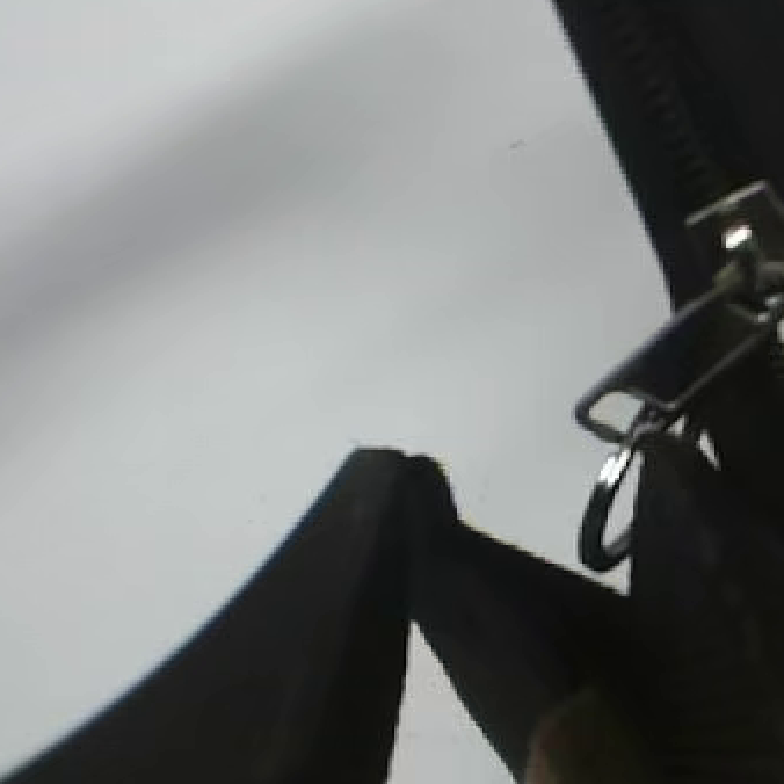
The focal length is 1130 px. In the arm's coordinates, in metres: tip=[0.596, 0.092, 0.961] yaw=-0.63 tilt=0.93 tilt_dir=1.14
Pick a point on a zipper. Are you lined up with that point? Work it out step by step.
Zipper: at (713, 61)
Spot straight below the gripper: (701, 740)
Gap right in the picture ≈ 0.025 m
Gap up in the picture ≈ 0.035 m
Picture right, in the arm's axes = (cos(yaw), sin(yaw)) = (cos(-0.63), sin(-0.63)) = (0.808, -0.589)
Picture up, in the arm's axes = (-sin(yaw), cos(yaw)) = (0.589, 0.808)
Move = gap right × picture right + gap up × picture up = 0.025 × (0.808, -0.589) + 0.035 × (0.589, 0.808) = (0.041, 0.014) m
Target = tip + move = (0.596, 0.092) + (0.041, 0.014) = (0.637, 0.106) m
Distance to move = √(0.041² + 0.014²) = 0.043 m
Lined up (within 0.02 m)? 0.043 ≥ 0.02, so no
